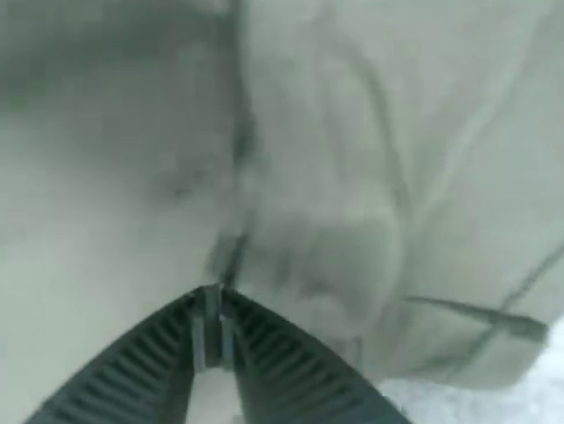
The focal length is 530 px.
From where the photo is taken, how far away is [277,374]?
110 millimetres

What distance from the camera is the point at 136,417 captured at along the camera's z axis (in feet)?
0.32

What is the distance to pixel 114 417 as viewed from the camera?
0.312 feet

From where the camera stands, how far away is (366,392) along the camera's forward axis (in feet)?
0.34

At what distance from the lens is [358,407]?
0.325 feet
